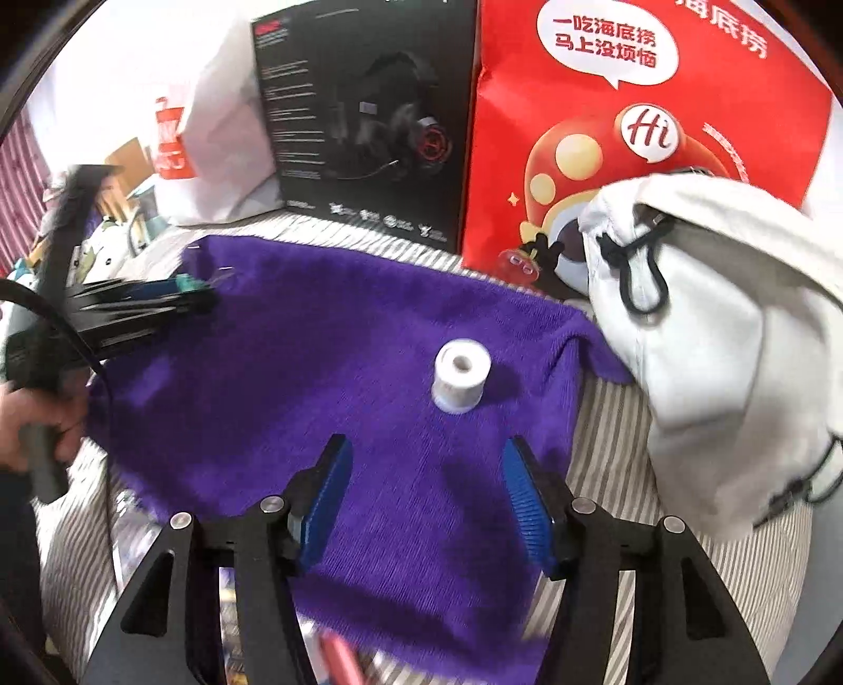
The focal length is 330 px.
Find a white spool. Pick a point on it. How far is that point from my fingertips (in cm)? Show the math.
Where the fingertips would meet: pixel (430, 447), depth: about 12.9 cm
White spool: pixel (461, 381), depth: about 16.5 cm
Ahead = object depth - fingertip depth = 16.5 - 12.9 = 3.6 cm
Right of the fingertips: about 1.6 cm
Down from the fingertips: about -2.5 cm
Distance = sqrt(ahead^2 + right^2 + down^2) = sqrt(3.6^2 + 1.6^2 + (-2.5)^2) = 4.7 cm
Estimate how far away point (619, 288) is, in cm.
13.1
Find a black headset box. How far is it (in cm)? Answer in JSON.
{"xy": [368, 120], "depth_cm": 19.8}
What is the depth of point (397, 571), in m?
0.136
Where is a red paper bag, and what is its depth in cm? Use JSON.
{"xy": [633, 131], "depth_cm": 11.4}
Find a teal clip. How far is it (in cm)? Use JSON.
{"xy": [187, 284], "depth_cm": 20.3}
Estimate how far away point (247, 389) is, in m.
0.193
